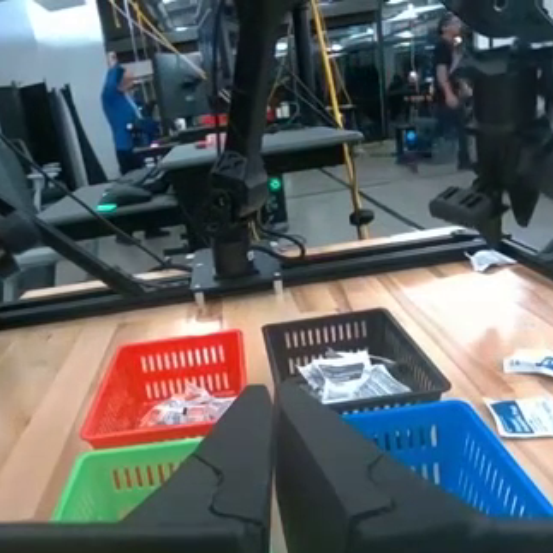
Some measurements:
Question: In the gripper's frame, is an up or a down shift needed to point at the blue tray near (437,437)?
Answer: down

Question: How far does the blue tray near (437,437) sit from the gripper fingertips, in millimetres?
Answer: about 258 millimetres

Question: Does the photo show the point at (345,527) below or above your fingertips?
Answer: below

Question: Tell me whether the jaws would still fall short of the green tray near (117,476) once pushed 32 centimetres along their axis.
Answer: no

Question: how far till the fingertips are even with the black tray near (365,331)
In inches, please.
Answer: about 13.9 inches

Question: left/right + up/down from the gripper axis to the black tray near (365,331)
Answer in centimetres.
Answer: right: 11.4 centimetres, down: 13.2 centimetres

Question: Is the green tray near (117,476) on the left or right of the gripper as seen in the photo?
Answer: left

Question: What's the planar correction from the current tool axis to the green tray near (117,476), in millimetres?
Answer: left: 75 millimetres, down: 159 millimetres

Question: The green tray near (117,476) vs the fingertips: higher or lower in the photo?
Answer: lower

